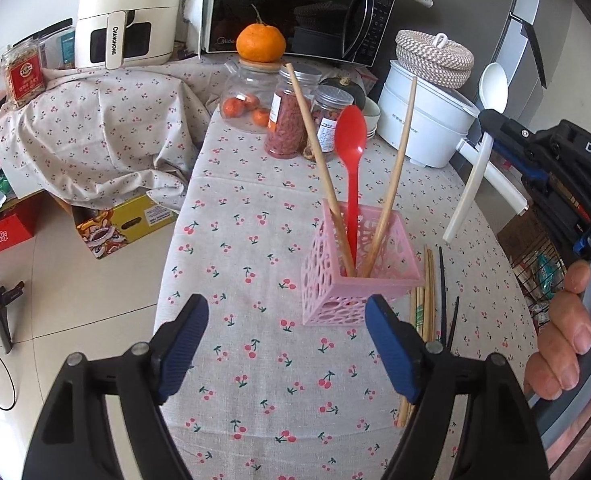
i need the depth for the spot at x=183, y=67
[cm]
37.2 centimetres

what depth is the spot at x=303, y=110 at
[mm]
156 millimetres

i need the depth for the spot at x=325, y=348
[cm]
22.2 centimetres

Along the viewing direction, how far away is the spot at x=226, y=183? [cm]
31.9 centimetres

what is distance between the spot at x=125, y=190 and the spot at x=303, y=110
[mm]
500 millimetres

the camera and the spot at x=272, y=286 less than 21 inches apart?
yep

